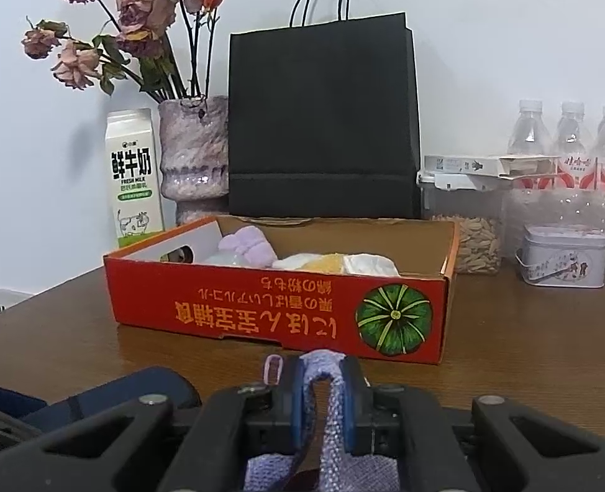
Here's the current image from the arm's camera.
Judging by eye, the spot at pixel <366, 258> is 0.417m from the camera.
Between the spot at pixel <488, 124> and the spot at pixel <383, 341>, the one closer to the camera is the spot at pixel <383, 341>.
From the lens, the spot at pixel <27, 312> is about 0.493m away.
The actual distance between the spot at pixel <356, 212> and the spot at pixel <383, 341> is close to 0.256m.
The range from the camera to the spot at pixel <177, 54> is 0.694m.
The spot at pixel <277, 13> lies at a distance from the spot at pixel <177, 54> of about 0.174m.
Ranking the spot at pixel <356, 212> and the spot at pixel <277, 13> by depth, the farther comes out as the spot at pixel <277, 13>.
